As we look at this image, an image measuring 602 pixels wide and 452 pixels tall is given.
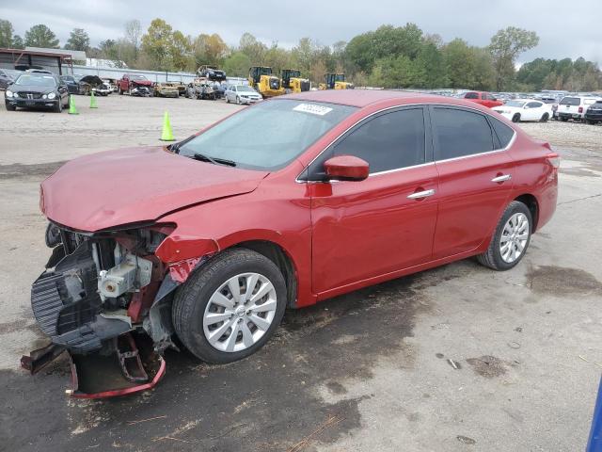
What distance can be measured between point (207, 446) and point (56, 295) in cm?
149

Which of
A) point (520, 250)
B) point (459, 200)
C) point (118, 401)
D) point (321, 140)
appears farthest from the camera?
point (520, 250)

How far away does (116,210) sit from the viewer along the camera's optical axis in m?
2.76

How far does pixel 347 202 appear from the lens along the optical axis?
3.48m

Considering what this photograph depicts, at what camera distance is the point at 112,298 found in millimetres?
2908

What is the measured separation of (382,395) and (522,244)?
292cm

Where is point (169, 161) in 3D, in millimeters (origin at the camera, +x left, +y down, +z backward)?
(944, -464, -3586)

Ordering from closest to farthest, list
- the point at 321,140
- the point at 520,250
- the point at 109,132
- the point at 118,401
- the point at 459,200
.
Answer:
the point at 118,401
the point at 321,140
the point at 459,200
the point at 520,250
the point at 109,132

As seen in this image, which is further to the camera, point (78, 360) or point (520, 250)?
point (520, 250)

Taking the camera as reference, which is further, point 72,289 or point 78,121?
point 78,121

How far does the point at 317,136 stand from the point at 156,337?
1.73m

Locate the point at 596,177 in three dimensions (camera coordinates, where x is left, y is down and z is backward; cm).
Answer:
(-667, -109, -1124)

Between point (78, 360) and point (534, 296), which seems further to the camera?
point (534, 296)

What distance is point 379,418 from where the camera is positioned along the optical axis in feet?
9.13

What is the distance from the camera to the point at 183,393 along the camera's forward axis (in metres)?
2.92

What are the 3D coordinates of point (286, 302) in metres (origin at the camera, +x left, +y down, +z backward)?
(0.10, 0.53, -3.42)

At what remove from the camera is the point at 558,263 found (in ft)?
18.1

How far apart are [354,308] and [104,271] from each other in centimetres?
206

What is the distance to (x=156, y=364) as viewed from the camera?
3.04 m

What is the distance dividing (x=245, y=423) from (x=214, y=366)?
0.59 m

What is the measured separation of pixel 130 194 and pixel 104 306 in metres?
0.68

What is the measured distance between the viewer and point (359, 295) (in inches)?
172

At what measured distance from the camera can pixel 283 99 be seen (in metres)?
4.37
